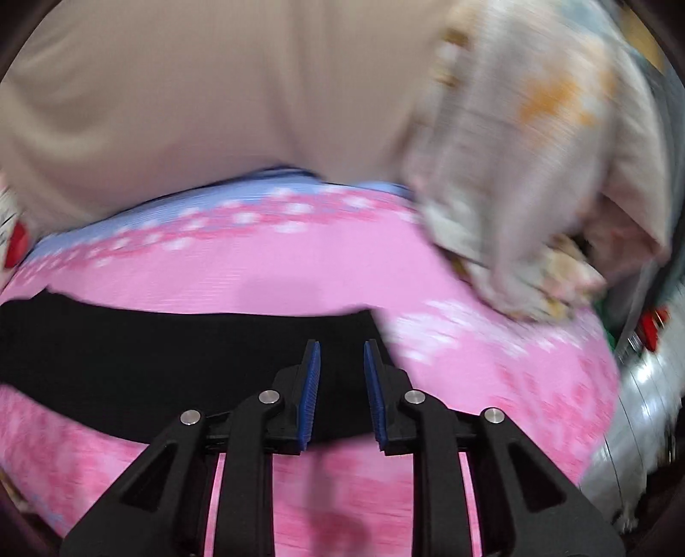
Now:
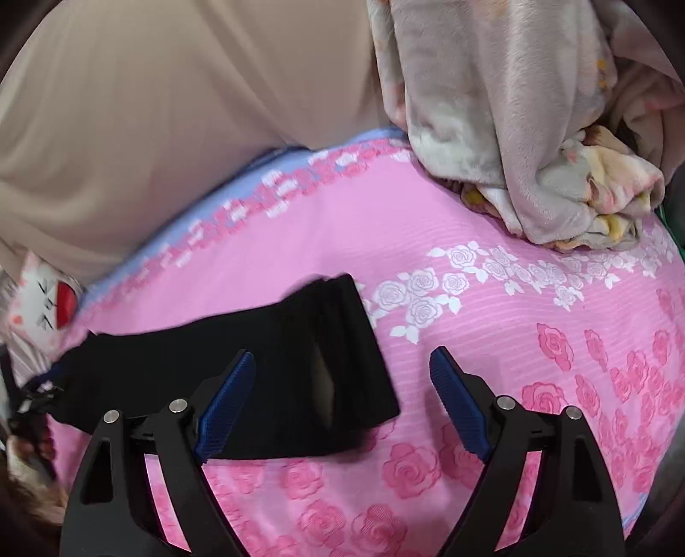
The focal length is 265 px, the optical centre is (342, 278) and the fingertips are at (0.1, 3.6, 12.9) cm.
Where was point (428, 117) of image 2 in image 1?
[449, 198]
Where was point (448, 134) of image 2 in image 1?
[459, 217]
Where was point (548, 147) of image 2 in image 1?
[529, 250]
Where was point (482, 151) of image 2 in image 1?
[480, 237]
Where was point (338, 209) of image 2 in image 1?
[353, 247]
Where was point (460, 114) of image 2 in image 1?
[473, 205]
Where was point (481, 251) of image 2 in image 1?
[462, 308]
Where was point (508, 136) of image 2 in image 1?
[506, 237]
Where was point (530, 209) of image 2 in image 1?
[502, 287]
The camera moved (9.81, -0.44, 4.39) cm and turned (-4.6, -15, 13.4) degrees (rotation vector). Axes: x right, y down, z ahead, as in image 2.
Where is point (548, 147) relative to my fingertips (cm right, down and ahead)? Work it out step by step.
Match in image 1: (529, 250)
Lens distortion: too large to triangulate
Depth by eye ~ 14.8 cm
Right of the camera ~ 17.1 cm
Down from the camera ~ -10.8 cm
Offset = (right, down, depth) - fingertips = (17.1, -10.8, 14.8) - (0.1, 3.6, 12.9) = (17.0, -14.4, 1.9) cm
Would the fingertips close on that exact spot? no
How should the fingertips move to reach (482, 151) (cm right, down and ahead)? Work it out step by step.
Match in image 1: (480, 237)
Lens distortion: too large to triangulate
Depth by eye ~ 22.0 cm
Right of the camera ~ 14.4 cm
Down from the camera ~ -13.0 cm
Offset = (right, down, depth) - fingertips = (14.4, -13.0, 22.0) - (0.1, 3.6, 12.9) = (14.3, -16.6, 9.1) cm
Would the fingertips close on that exact spot? no
